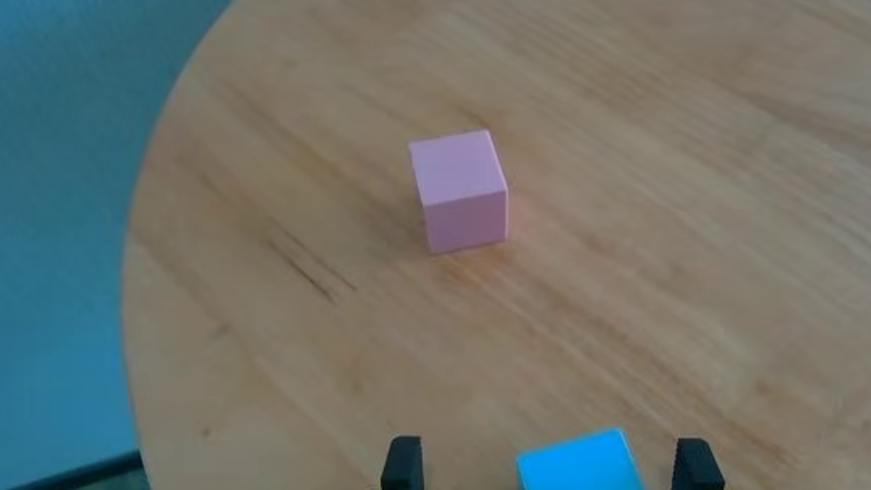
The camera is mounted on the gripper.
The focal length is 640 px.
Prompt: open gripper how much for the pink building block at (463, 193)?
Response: About 30 mm, judging by the image.

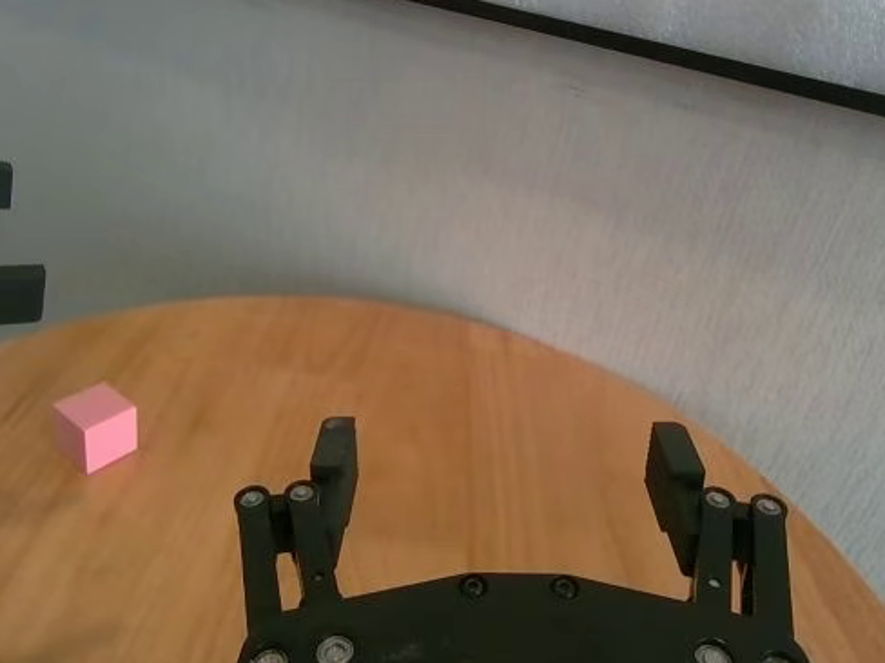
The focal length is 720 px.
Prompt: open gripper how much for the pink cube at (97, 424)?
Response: About 43 mm, judging by the image.

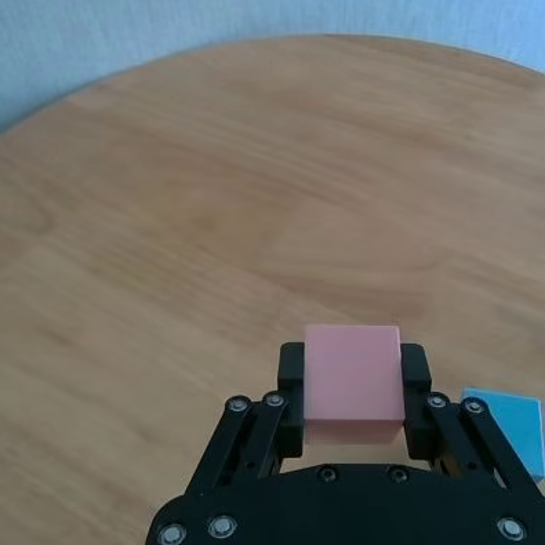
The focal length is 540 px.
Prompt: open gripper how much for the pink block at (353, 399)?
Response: About 29 mm, judging by the image.

